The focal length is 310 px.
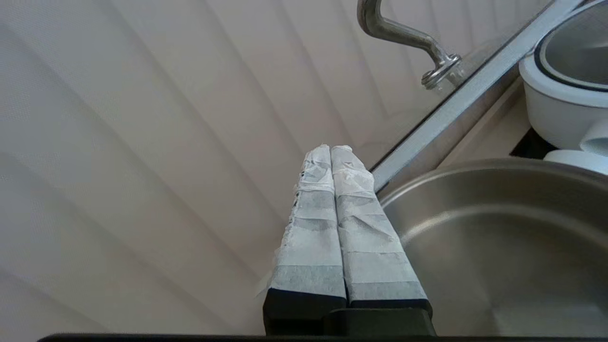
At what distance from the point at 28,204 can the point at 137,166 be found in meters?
0.092

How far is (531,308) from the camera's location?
1.113 ft

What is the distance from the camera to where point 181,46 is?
29.1 cm

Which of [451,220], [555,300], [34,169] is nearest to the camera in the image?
[34,169]

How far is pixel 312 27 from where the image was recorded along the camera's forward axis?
36.2 centimetres

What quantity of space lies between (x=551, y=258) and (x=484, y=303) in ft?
0.292

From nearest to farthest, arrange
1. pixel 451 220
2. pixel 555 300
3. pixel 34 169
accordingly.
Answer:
pixel 34 169 < pixel 555 300 < pixel 451 220

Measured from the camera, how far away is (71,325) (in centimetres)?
32.3

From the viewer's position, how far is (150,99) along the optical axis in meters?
0.295

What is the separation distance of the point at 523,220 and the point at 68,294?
508 millimetres

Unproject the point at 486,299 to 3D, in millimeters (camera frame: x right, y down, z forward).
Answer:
(214, 148, 363)

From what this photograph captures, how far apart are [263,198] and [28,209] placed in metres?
0.239

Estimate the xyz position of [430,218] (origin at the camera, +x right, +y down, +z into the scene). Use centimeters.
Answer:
(17.1, 5.9, 41.8)

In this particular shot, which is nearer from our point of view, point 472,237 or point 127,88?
point 127,88

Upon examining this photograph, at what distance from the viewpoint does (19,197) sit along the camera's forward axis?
26.6cm

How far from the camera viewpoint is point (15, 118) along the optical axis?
9.67 inches

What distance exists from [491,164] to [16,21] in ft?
1.510

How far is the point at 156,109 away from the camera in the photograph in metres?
0.301

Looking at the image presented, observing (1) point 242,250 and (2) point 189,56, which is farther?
(1) point 242,250

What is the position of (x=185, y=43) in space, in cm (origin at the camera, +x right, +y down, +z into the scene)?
(-11.2, -12.4, 29.2)

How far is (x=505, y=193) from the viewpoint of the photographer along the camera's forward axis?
37.1cm

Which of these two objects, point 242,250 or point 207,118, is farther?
point 242,250

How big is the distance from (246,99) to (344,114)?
6.15 inches
